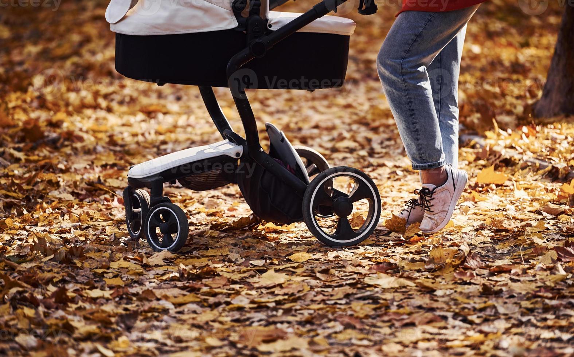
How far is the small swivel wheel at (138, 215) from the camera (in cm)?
564.1
